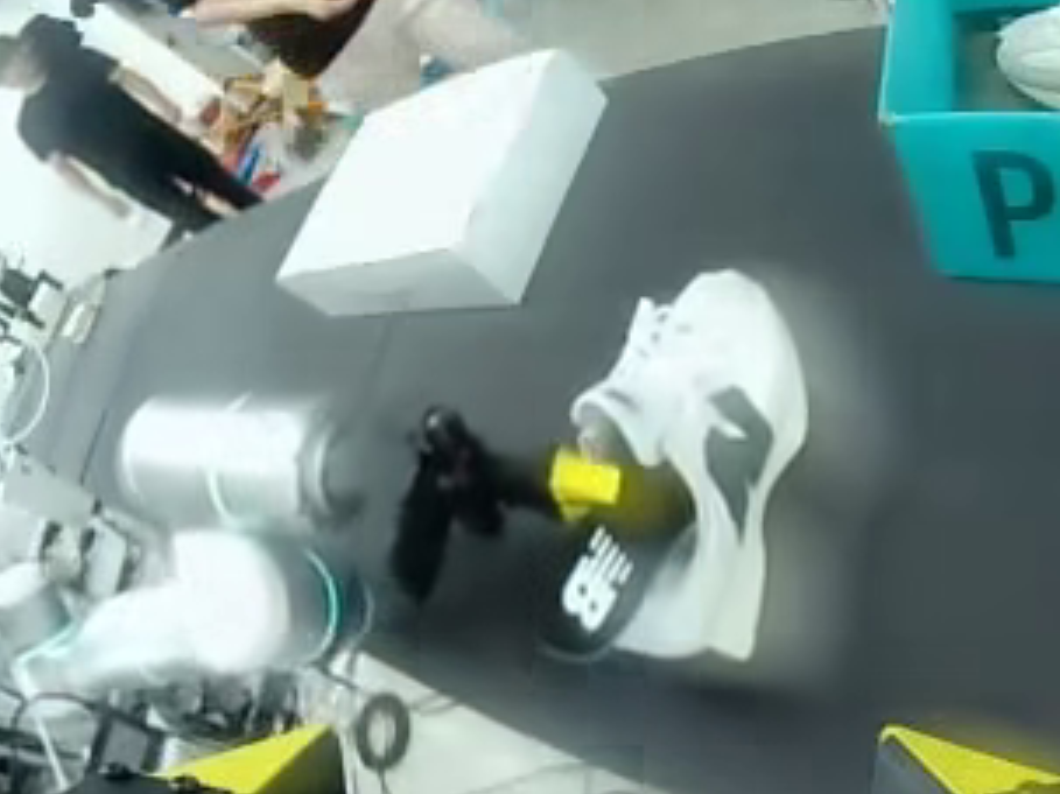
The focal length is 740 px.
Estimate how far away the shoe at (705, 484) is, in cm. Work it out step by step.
Physical span ~ 24.7 cm
Endpoints: (672, 302), (737, 660)
Span in pixels = sqrt((737 - 672)**2 + (660 - 302)**2) = 364 px
Distance = focal length * physical span / span in pixels = 740 * 24.7 / 364 = 50.2 cm
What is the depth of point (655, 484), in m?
0.451
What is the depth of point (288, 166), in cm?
345.4
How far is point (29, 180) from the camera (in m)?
3.201
